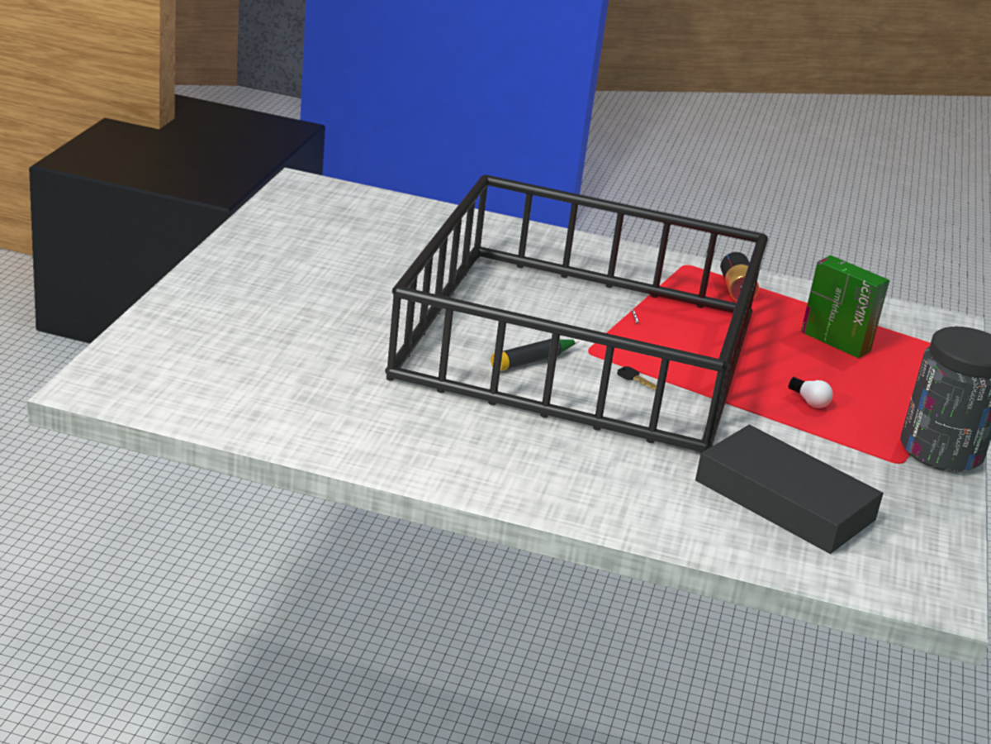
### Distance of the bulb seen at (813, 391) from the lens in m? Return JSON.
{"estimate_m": 1.51}

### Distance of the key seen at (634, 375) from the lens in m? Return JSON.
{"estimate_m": 1.54}

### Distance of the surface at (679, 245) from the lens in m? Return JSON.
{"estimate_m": 3.42}

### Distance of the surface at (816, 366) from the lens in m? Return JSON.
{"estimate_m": 1.60}

